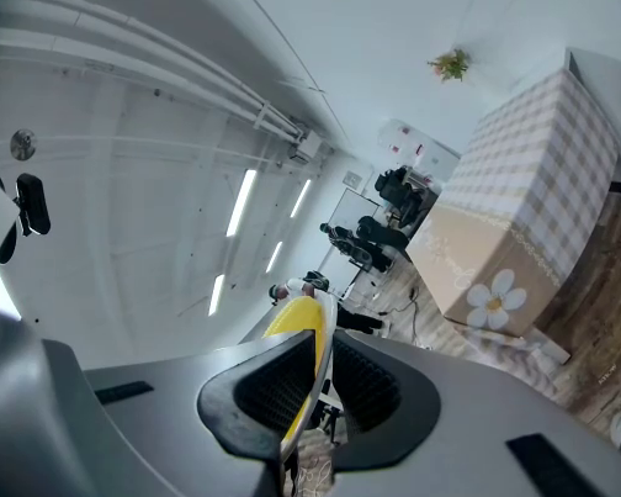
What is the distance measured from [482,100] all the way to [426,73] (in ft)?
0.900

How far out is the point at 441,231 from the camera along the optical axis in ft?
1.935

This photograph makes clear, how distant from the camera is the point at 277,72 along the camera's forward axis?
1.196 m

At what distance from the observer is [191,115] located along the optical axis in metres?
1.344

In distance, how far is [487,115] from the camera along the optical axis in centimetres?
48.1

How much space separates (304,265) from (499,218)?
149.97 inches

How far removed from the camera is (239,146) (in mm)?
2005

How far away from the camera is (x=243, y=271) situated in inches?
139.28

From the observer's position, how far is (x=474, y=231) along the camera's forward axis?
0.391 meters

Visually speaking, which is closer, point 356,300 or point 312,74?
point 312,74

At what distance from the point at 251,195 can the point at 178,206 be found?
107.9cm

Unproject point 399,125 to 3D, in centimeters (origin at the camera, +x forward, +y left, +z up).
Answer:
(112.3, -66.6, 93.6)

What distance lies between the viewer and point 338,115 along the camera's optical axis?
1634 mm

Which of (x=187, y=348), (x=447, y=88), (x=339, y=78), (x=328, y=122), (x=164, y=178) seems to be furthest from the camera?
(x=187, y=348)

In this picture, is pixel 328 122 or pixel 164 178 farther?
pixel 328 122

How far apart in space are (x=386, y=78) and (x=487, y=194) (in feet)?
2.754

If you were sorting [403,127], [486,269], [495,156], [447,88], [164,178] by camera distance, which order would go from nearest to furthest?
[486,269]
[495,156]
[447,88]
[403,127]
[164,178]

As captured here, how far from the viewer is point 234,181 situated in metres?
2.265

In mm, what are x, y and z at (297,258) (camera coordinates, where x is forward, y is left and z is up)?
(4053, 286, -218)

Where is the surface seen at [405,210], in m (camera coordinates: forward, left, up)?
(2.007, -1.146, 0.452)

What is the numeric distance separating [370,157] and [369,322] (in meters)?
2.410

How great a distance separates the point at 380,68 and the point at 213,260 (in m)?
2.978

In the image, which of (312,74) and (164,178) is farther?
(164,178)
